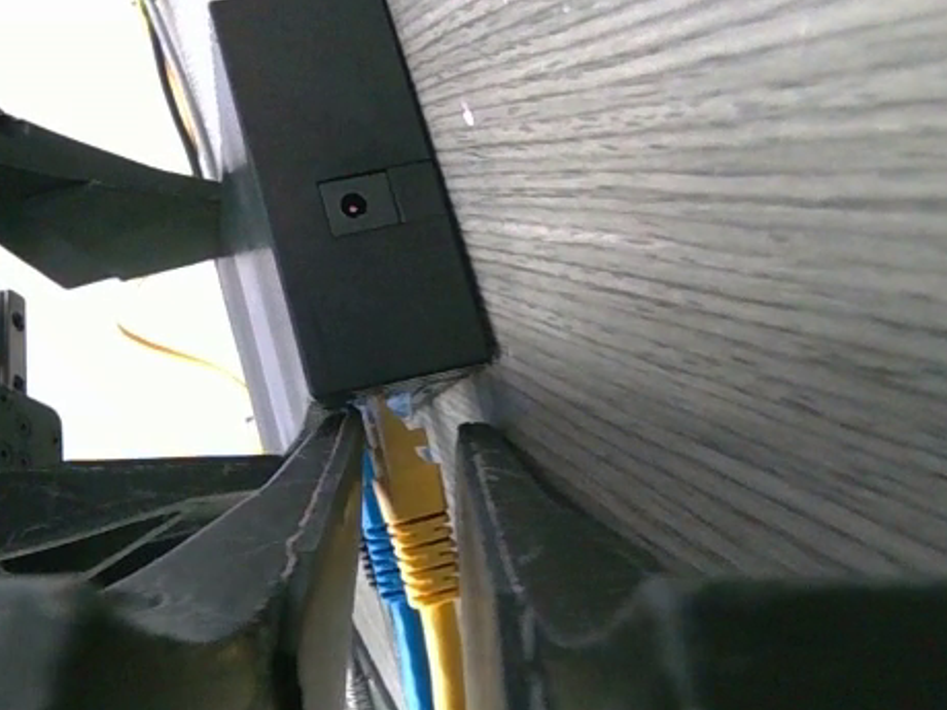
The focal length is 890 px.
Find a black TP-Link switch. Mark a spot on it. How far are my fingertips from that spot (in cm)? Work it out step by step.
Where the fingertips would meet: at (404, 437), depth ≈ 14.9 cm
Black TP-Link switch: at (318, 101), depth ≈ 14.1 cm
Forward = object depth - fingertip depth = 14.1 - 14.9 = -0.8 cm
Right of the fingertips ≈ -1.4 cm
Down from the fingertips ≈ -5.4 cm
Straight-line distance = √(forward² + right² + down²) = √((-0.8)² + (-1.4)² + (-5.4)²) = 5.6 cm
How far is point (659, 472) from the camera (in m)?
0.097
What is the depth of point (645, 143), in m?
0.084
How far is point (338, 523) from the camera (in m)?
0.116
